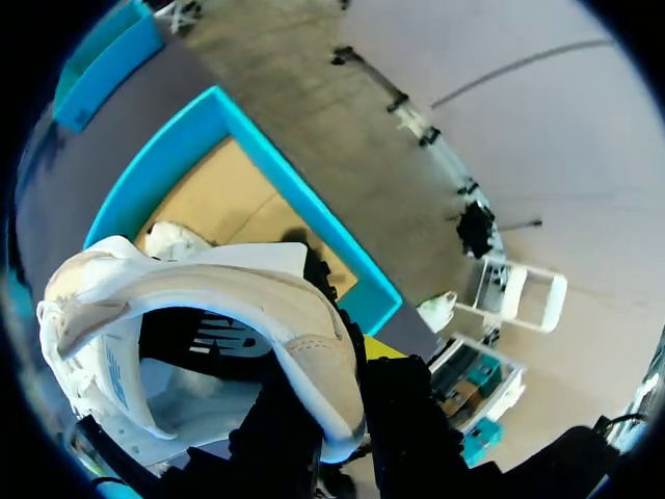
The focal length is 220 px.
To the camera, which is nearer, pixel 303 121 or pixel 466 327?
pixel 303 121

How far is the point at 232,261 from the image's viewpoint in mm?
105

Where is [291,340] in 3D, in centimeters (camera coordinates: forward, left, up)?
(7.1, 2.0, -3.0)

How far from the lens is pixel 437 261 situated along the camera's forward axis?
1.430m

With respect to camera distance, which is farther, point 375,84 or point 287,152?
point 375,84

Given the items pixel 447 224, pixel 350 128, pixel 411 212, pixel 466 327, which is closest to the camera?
pixel 350 128

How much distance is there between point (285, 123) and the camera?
1.003 meters

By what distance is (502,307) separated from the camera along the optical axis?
1.237 metres

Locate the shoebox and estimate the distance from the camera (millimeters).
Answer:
[280,173], 233 millimeters

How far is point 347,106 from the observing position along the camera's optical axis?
1.098 meters

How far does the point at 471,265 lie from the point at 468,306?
348 mm

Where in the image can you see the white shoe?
(208, 311)

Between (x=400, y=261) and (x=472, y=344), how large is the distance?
3.034 feet

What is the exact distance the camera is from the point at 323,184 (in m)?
1.109

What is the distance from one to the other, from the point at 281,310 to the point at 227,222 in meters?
0.300

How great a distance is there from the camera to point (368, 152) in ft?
3.843

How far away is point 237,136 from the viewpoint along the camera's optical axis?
0.260m

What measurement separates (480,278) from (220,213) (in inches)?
76.03

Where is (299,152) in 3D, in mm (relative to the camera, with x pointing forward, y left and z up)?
(1049, 251, 546)
